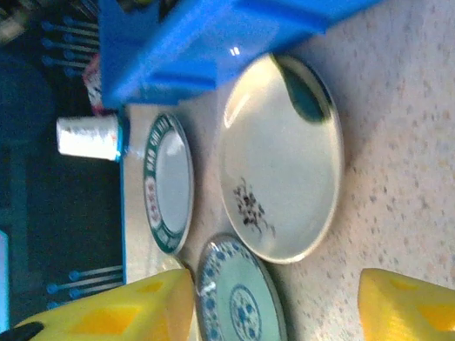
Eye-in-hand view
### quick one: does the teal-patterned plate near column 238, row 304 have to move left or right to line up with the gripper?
right

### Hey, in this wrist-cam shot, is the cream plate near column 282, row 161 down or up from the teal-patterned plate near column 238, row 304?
up

